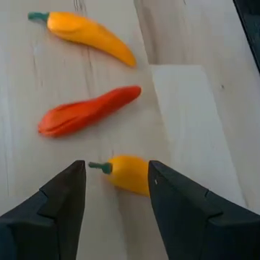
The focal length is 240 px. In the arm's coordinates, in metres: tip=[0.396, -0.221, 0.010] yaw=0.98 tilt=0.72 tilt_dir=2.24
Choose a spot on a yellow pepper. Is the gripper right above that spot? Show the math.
Yellow pepper: pixel (127, 173)
Where the gripper would land: (113, 175)
Error right in the image ≈ 0.007 m
Error up in the image ≈ 0.001 m
Image right, in the arm's axes = (cos(yaw), sin(yaw)) = (cos(0.98), sin(0.98)) = (0.557, 0.830)
Image up, in the arm's axes = (-sin(yaw), cos(yaw)) = (-0.830, 0.557)
Move = error right · image right + error up · image up = 0.007 · (0.557, 0.830) + 0.001 · (-0.830, 0.557) = (0.003, 0.006) m
New position = tip + move = (0.396, -0.221) + (0.003, 0.006) = (0.399, -0.215) m
Distance to move = √(0.003² + 0.006²) = 0.007 m
Lined up (within 0.02 m)? 0.007 < 0.02, so yes
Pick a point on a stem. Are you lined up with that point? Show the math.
Stem: pixel (107, 168)
Where the gripper would land: (113, 175)
Error right in the image ≈ -0.002 m
Error up in the image ≈ 0.003 m
Image right, in the arm's axes = (cos(yaw), sin(yaw)) = (cos(0.98), sin(0.98)) = (0.557, 0.830)
Image up, in the arm's axes = (-sin(yaw), cos(yaw)) = (-0.830, 0.557)
Move = error right · image right + error up · image up = -0.002 · (0.557, 0.830) + 0.003 · (-0.830, 0.557) = (-0.004, 0.000) m
New position = tip + move = (0.396, -0.221) + (-0.004, 0.000) = (0.392, -0.221) m
Distance to move = √((-0.004)² + 0.000²) = 0.004 m
Lined up (within 0.02 m)? 0.004 < 0.02, so yes
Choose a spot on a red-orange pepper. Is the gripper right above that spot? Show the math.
Red-orange pepper: pixel (88, 111)
Where the gripper would land: (113, 175)
Error right in the image ≈ -0.014 m
Error up in the image ≈ 0.032 m
Image right, in the arm's axes = (cos(yaw), sin(yaw)) = (cos(0.98), sin(0.98)) = (0.557, 0.830)
Image up, in the arm's axes = (-sin(yaw), cos(yaw)) = (-0.830, 0.557)
Move = error right · image right + error up · image up = -0.014 · (0.557, 0.830) + 0.032 · (-0.830, 0.557) = (-0.034, 0.006) m
New position = tip + move = (0.396, -0.221) + (-0.034, 0.006) = (0.362, -0.215) m
Distance to move = √((-0.034)² + 0.006²) = 0.035 m
Lined up (within 0.02 m)? 0.035 ≥ 0.02, so no
